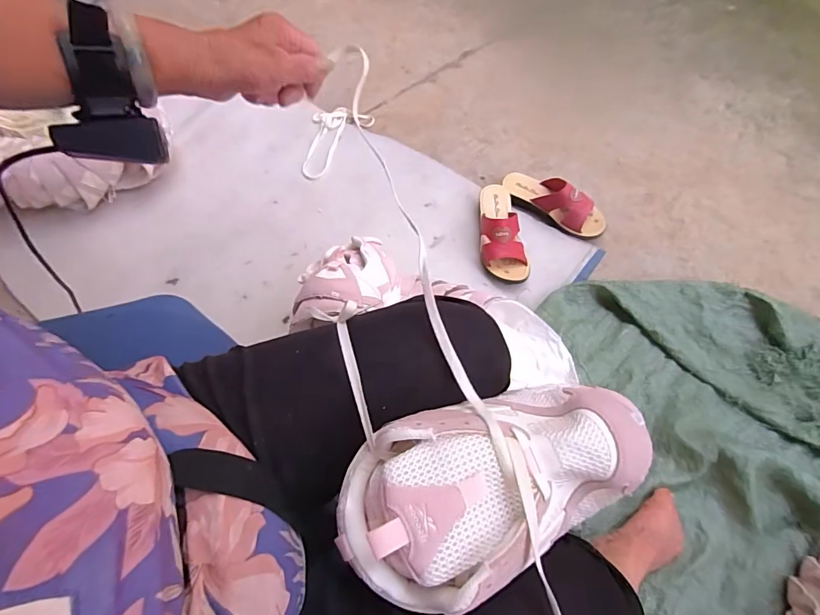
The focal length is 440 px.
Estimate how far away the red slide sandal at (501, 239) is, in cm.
87.6
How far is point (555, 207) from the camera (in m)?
0.876
